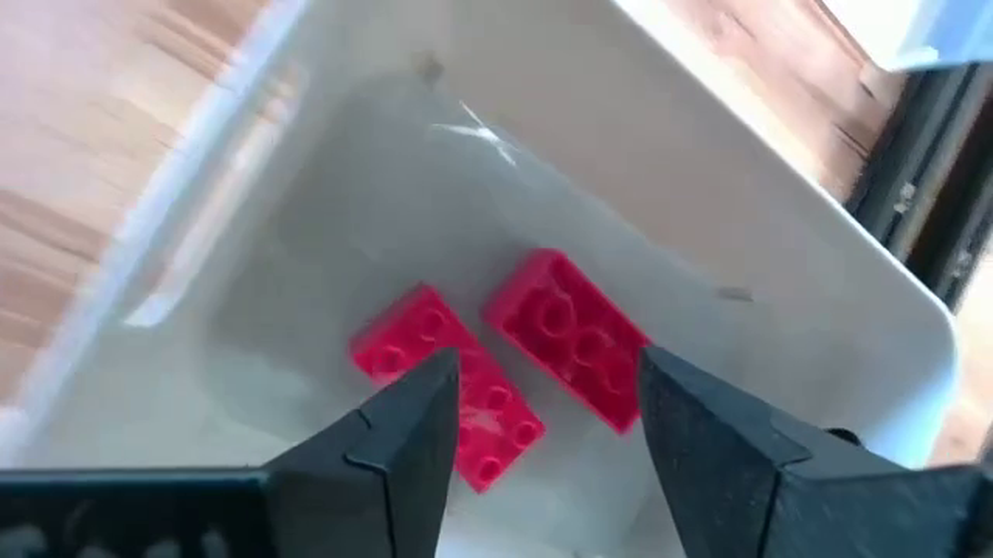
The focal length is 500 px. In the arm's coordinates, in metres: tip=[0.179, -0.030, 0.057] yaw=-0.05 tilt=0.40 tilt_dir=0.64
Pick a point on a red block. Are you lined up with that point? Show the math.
Red block: pixel (550, 309)
Where the gripper would land: (475, 312)
Error right in the image ≈ 0.020 m
Error up in the image ≈ 0.003 m
Image right, in the arm's axes = (cos(yaw), sin(yaw)) = (cos(-0.05), sin(-0.05)) = (0.999, -0.050)
Image up, in the arm's axes = (-sin(yaw), cos(yaw)) = (0.050, 0.999)
Move = error right × image right + error up × image up = 0.020 × (0.999, -0.050) + 0.003 × (0.050, 0.999) = (0.020, 0.002) m
New position = tip + move = (0.179, -0.030) + (0.020, 0.002) = (0.199, -0.028) m
Distance to move = √(0.020² + 0.002²) = 0.02010 m
Lined up (within 0.02 m)? 0.02010 ≥ 0.02, so no
